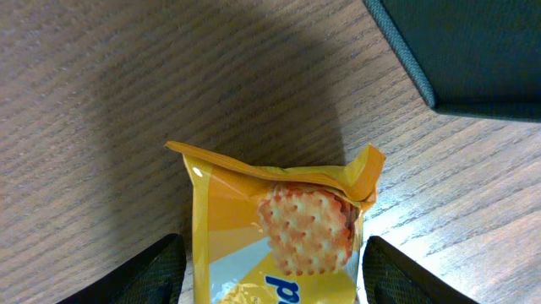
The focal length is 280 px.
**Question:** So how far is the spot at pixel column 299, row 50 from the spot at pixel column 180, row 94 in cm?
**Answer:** 4.2

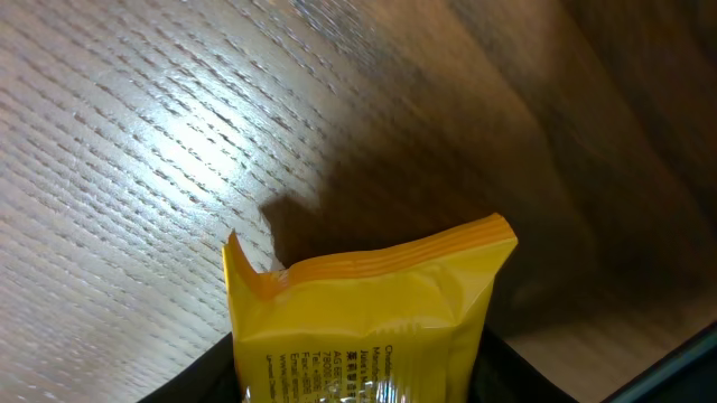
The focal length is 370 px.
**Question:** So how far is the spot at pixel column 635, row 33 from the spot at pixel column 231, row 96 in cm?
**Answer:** 7.9

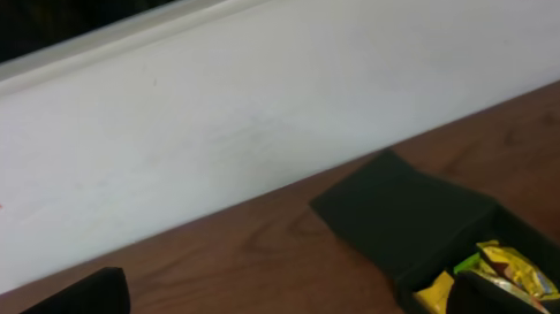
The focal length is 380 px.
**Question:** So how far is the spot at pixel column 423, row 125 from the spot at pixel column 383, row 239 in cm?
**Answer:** 30.8

